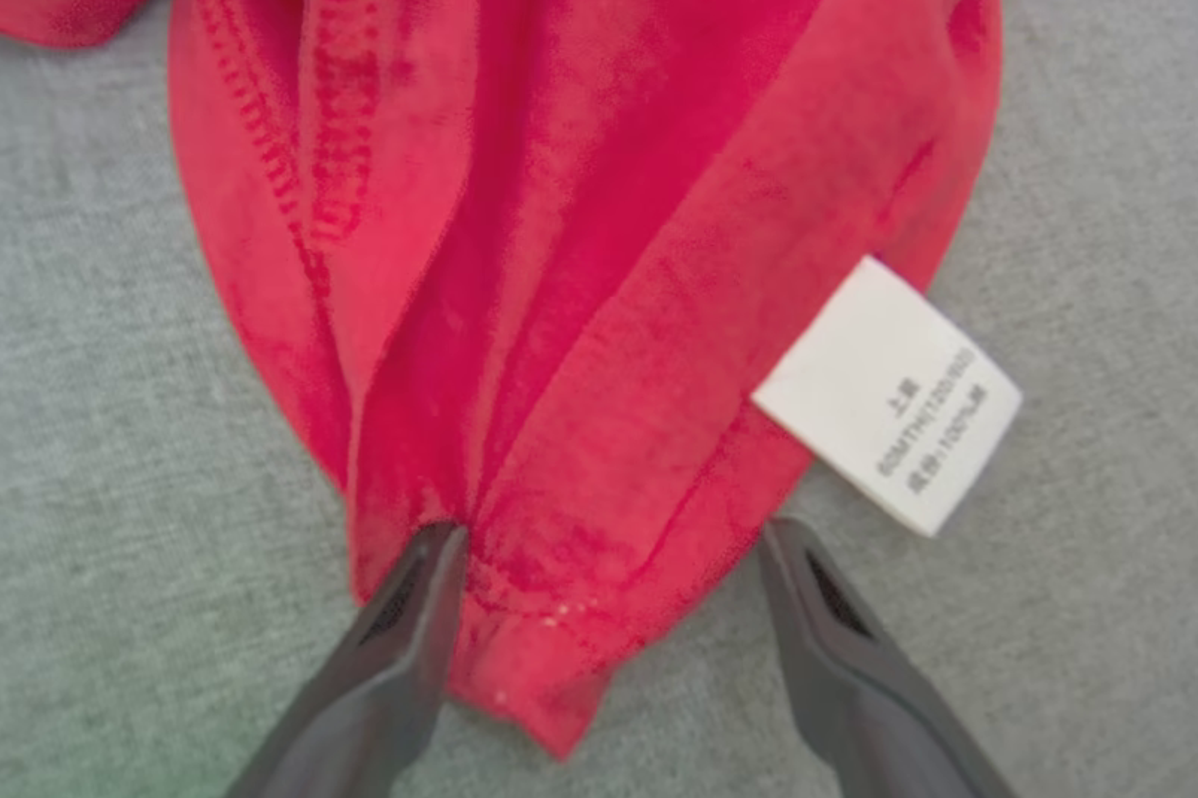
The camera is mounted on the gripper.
In image terms, the vertical direction the white care label must move to reach the gathered red hem is up.
To reach the gathered red hem, the white care label would have to move horizontally in the image, toward the left.
